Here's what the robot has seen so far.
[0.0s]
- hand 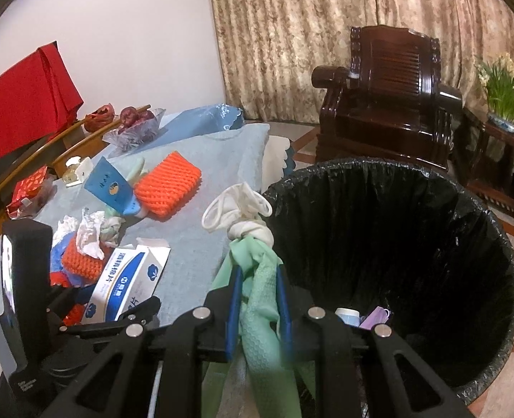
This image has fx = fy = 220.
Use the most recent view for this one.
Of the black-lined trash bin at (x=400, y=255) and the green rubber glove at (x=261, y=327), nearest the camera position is the green rubber glove.
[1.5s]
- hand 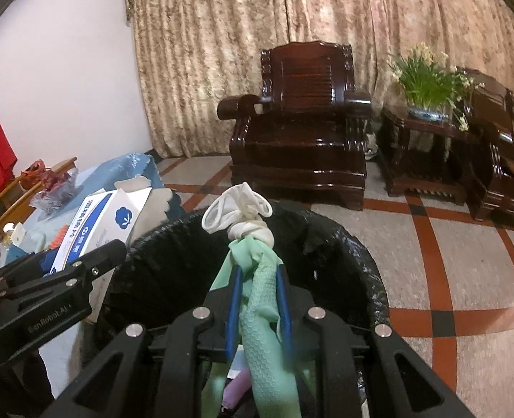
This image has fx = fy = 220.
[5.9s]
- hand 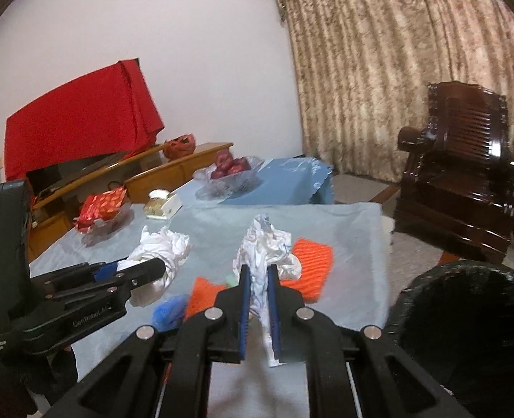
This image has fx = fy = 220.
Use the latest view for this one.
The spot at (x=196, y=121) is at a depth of 1766 mm.
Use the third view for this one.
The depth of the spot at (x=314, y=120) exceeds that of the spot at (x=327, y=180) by 1252 mm.
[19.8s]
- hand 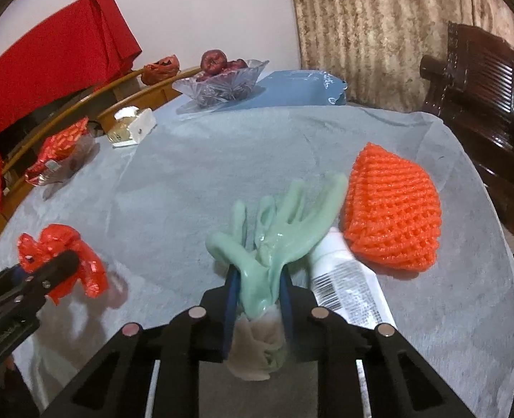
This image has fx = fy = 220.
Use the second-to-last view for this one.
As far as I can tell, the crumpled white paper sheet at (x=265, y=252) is 133 mm from the camera.
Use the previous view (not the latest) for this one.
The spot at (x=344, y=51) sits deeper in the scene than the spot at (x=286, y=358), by 1561 mm.
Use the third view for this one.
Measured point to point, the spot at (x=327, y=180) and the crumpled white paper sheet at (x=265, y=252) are 1008 mm apart.
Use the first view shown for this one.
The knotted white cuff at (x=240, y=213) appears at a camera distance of 150 mm.
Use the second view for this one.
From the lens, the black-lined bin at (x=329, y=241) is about 246 mm away.
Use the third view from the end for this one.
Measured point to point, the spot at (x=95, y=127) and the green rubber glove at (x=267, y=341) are 2377 mm apart.
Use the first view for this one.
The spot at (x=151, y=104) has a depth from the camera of 1712 mm.
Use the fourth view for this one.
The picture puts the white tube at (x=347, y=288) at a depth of 118 mm.
